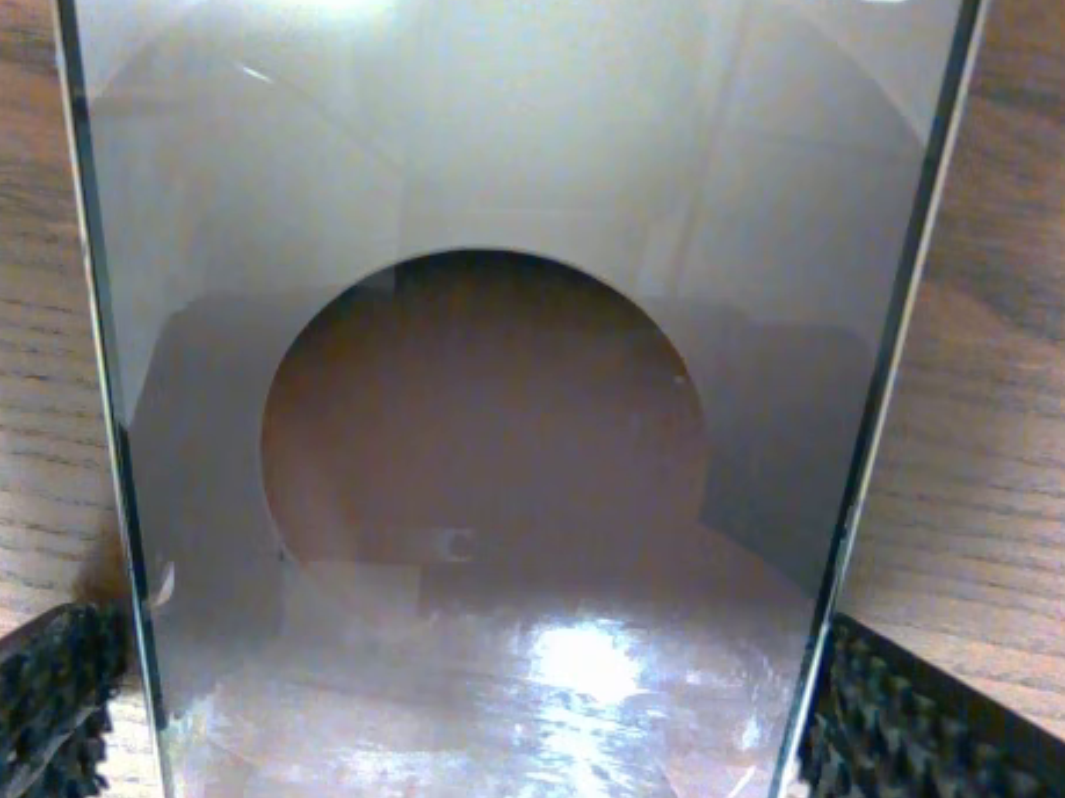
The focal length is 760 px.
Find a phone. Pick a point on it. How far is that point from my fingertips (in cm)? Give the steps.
Where the fingertips would meet: at (464, 653), depth ≈ 9.5 cm
Phone: at (509, 207), depth ≈ 6.9 cm
Ahead = object depth - fingertip depth = 6.9 - 9.5 = -2.6 cm
Right of the fingertips ≈ 0.4 cm
Down from the fingertips ≈ -5.0 cm
Distance = √(ahead² + right² + down²) = √((-2.6)² + 0.4² + (-5.0)²) = 5.6 cm
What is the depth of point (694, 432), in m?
0.078
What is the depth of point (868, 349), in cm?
7.5
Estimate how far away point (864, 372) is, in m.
0.076
